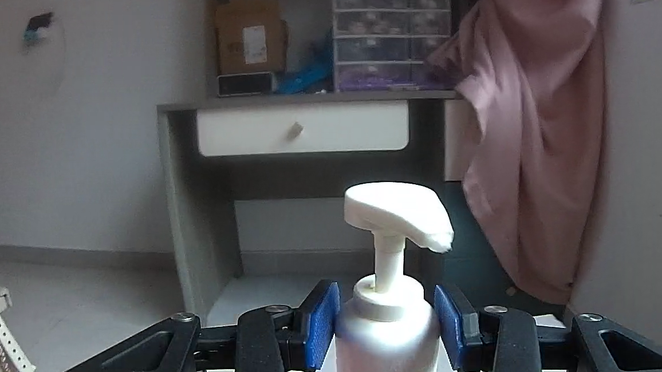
Operator: Which is it for the white drawer at pixel column 335, row 125 to reach the smooth plastic pump bottle: farther from the camera, or closer to it?
A: farther
B: closer
Robot: B
Operator: Is the white drawer at pixel column 335, row 125 less than 10 centimeters wide from edge to edge?
A: No
B: Yes
Robot: A
Operator: If the robot picked up the smooth plastic pump bottle and carried it over to the white drawer at pixel column 335, row 125, would it move up or down in the image?
A: up
B: down
Robot: A
